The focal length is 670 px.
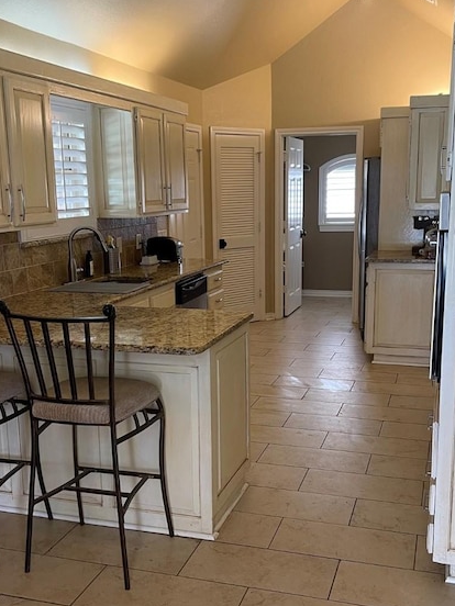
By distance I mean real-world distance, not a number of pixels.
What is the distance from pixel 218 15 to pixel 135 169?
1521mm

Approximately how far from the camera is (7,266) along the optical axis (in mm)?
3996

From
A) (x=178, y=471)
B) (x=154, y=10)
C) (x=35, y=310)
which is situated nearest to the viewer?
(x=178, y=471)

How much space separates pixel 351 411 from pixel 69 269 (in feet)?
7.14

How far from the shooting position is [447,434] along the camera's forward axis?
97.6 inches

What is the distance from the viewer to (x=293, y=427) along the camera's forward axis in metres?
4.26

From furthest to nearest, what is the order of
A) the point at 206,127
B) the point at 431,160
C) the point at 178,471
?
the point at 206,127
the point at 431,160
the point at 178,471

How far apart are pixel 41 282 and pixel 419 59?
455 cm

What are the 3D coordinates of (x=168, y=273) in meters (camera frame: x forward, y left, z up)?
(5.03, 0.44, 0.22)

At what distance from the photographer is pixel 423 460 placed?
3721mm

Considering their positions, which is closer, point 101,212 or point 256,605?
point 256,605

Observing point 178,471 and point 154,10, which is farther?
point 154,10

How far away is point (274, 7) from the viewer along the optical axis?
5.76 metres

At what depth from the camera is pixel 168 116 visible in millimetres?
5420

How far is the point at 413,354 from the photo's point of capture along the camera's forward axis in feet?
18.9

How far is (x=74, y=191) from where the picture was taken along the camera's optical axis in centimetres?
457

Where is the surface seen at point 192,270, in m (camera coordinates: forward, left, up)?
(5.29, 0.27, 0.25)

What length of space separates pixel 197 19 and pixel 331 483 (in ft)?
12.1

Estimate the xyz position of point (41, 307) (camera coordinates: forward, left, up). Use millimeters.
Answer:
(3677, 1023, -29)

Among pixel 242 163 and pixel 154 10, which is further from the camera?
pixel 242 163

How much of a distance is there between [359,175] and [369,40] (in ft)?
4.42

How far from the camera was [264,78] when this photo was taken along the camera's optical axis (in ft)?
24.1

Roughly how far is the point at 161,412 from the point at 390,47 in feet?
17.6
